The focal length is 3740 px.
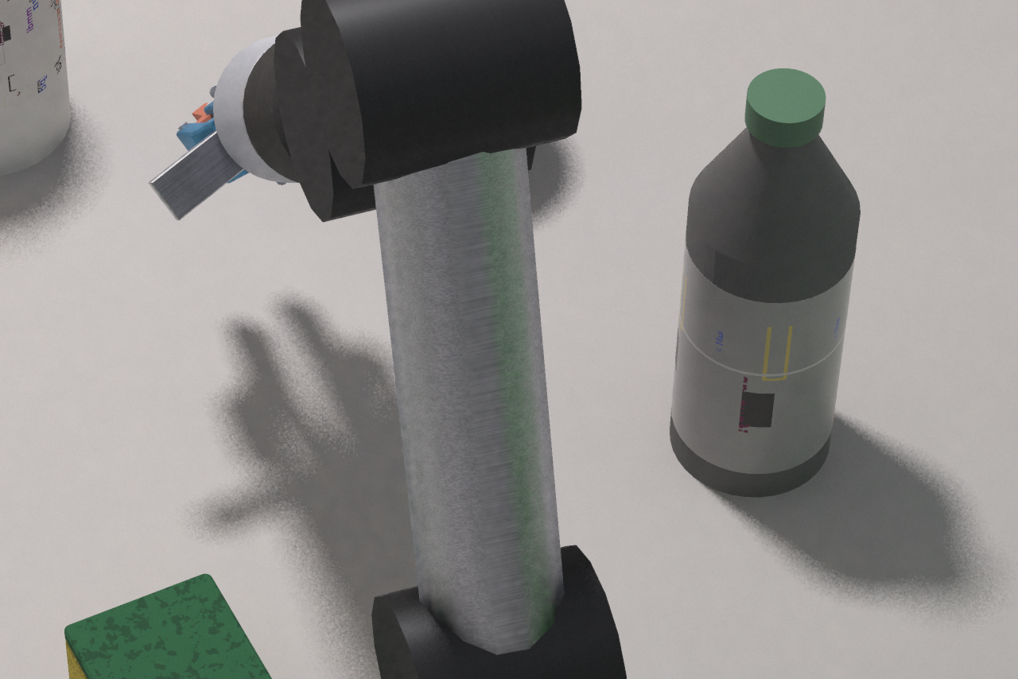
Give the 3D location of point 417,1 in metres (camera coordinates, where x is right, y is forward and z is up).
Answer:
(-0.029, 1.174, 0.106)

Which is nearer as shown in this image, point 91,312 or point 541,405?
point 541,405

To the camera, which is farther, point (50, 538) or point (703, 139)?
point (703, 139)

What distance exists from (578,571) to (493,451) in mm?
82

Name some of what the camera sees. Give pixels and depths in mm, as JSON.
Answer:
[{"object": "bottle", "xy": [764, 297], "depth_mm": 1455}]

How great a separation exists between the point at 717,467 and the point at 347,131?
1.285 feet

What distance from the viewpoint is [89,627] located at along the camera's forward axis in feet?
4.727

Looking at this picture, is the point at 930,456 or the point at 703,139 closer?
the point at 930,456

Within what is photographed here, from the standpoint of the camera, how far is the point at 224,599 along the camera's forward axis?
1452 mm

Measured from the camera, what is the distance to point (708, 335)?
1.485 metres

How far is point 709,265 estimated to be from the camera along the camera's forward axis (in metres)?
1.458

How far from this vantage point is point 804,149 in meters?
1.427

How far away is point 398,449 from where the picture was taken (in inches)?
61.32

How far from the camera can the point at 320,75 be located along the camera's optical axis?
1207mm

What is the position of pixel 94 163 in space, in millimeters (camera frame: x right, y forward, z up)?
(-185, 1666, 78)

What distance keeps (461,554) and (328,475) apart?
0.914 feet

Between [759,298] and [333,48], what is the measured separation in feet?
1.067

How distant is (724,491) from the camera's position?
154.5 centimetres
